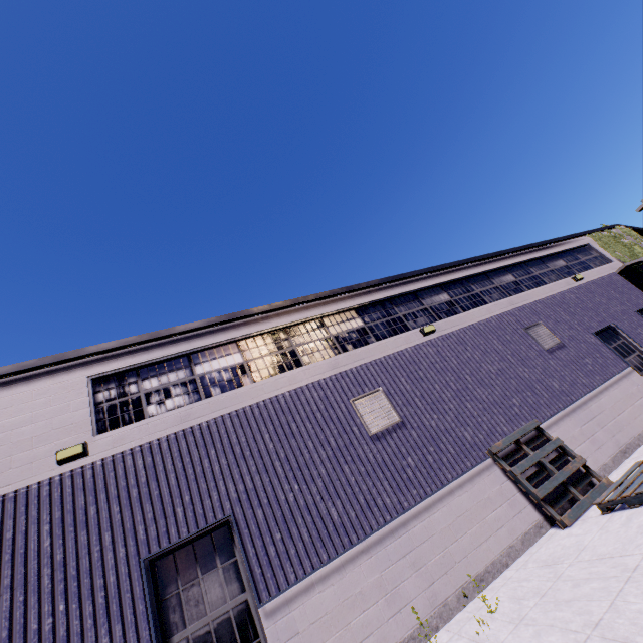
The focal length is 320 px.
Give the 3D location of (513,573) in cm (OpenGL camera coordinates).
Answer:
(366, -479, -612)

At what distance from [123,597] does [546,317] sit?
1415 cm

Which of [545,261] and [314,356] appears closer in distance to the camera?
[314,356]

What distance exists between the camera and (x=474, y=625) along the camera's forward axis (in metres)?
5.15

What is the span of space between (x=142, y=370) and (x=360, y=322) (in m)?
6.18

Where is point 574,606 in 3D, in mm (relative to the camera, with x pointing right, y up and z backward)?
(3279, -3696, -4172)

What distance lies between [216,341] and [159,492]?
144 inches

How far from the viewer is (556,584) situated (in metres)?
4.91

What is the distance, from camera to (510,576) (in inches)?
239

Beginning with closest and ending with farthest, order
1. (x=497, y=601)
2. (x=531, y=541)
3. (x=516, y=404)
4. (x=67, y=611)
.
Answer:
1. (x=67, y=611)
2. (x=497, y=601)
3. (x=531, y=541)
4. (x=516, y=404)

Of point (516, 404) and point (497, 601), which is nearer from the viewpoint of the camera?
point (497, 601)

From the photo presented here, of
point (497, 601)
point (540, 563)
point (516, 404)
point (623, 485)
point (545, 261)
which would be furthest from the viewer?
point (545, 261)

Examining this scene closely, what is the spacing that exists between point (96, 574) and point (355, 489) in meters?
4.71

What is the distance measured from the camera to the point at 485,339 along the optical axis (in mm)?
10609

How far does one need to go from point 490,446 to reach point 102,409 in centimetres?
923

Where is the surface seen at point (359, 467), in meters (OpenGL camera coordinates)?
(0.84, -3.26, -7.18)

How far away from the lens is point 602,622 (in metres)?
3.62

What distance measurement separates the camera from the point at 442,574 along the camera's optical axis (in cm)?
621

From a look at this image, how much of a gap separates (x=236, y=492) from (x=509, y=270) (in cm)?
1350

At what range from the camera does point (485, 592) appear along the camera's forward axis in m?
6.04

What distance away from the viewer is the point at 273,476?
6715mm

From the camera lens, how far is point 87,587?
5.15 metres

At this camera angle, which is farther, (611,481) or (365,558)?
(611,481)
